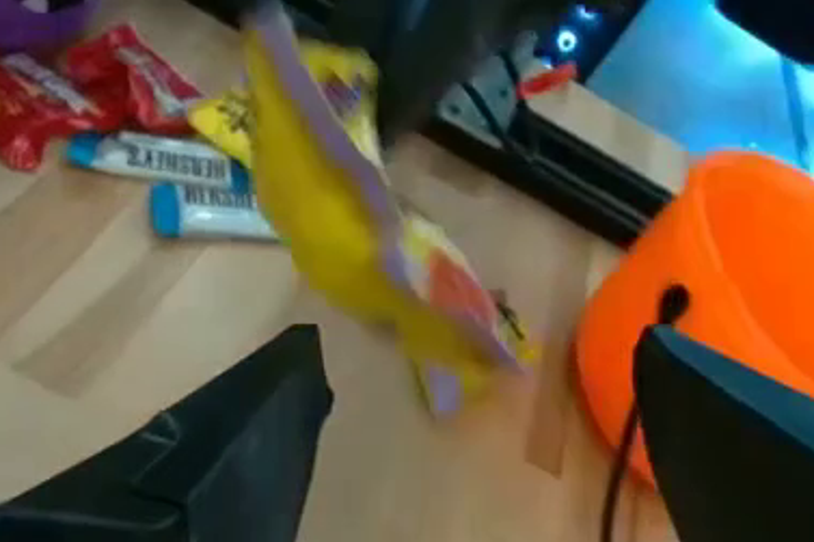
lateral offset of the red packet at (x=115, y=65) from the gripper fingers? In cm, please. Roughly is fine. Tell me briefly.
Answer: 18 centimetres to the left, approximately.
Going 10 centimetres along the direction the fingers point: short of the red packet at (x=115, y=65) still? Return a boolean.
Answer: True
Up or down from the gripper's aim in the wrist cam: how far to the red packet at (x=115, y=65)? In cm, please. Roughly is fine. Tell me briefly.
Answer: Estimate: 1 centimetre up.
